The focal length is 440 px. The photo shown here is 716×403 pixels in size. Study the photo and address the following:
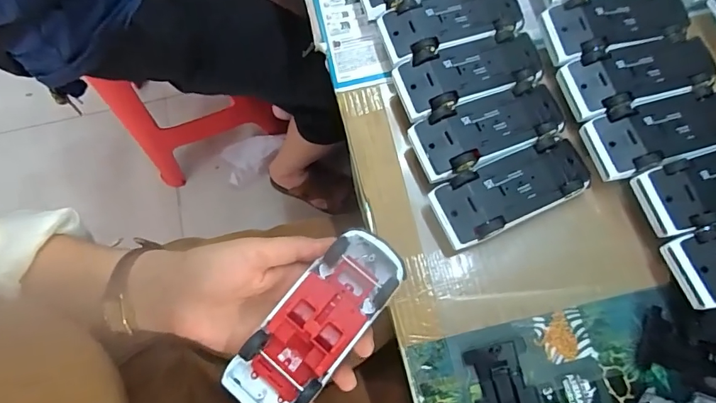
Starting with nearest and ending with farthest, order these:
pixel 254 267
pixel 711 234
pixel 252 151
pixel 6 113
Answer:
pixel 254 267 → pixel 711 234 → pixel 252 151 → pixel 6 113

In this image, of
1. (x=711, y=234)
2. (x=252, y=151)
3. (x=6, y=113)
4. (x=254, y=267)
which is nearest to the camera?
(x=254, y=267)

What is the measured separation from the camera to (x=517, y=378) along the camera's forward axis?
334 mm

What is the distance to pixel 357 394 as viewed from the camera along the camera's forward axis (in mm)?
514

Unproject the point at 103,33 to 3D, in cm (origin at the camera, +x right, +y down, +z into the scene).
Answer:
(-35.3, -23.3, 60.8)

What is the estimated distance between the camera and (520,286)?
35.8 cm

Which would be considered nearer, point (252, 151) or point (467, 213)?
point (467, 213)

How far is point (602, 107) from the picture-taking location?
351mm

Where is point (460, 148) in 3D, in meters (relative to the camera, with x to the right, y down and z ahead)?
(0.082, -0.042, 0.348)

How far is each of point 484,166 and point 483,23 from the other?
134mm

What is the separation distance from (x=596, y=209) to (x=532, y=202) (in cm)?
7.0

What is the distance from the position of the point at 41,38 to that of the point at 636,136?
27.71 inches

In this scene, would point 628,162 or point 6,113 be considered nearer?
point 628,162

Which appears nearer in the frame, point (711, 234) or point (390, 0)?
point (711, 234)

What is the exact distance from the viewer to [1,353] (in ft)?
0.776

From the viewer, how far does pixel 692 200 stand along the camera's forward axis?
32.2cm

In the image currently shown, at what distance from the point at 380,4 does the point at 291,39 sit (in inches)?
13.30

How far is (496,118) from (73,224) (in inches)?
14.08

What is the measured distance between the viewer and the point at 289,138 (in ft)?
3.413

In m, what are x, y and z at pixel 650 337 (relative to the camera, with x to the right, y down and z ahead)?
(0.225, 0.105, 0.335)

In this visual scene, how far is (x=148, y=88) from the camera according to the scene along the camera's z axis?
1.204 m

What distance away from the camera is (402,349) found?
13.76 inches

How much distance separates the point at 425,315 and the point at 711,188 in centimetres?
23.5
